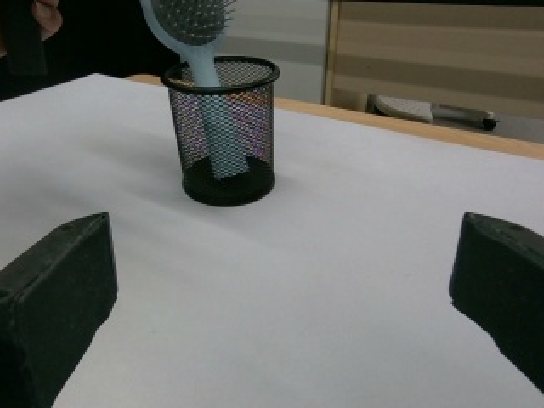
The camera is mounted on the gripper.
Compare the spot at pixel (102, 99) with the spot at pixel (488, 63): which one is closer to the camera? Answer in JSON.

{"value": "spot at pixel (102, 99)"}

Looking from the camera, how much further away is the spot at pixel (337, 165) than the spot at pixel (328, 262) (m)? Answer in JSON.

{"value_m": 0.113}

Could you estimate how far the spot at pixel (359, 80) is from the camera (m)? Answer in JSON.

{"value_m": 1.486}

Tell me the distance from the viewpoint to the spot at pixel (471, 189). Answer in m. Answer in JSON.

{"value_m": 0.325}

